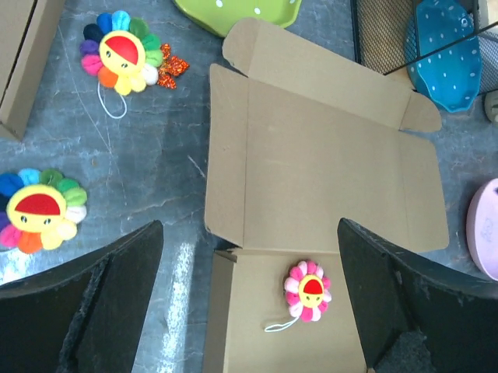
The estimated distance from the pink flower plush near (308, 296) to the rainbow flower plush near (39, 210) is eleven inches.
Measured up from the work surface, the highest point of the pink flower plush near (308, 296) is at one inch.
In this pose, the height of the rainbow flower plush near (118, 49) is one inch.
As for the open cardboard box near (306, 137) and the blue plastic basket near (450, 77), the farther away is the blue plastic basket.
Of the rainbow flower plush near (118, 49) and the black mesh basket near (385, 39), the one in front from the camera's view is the rainbow flower plush.
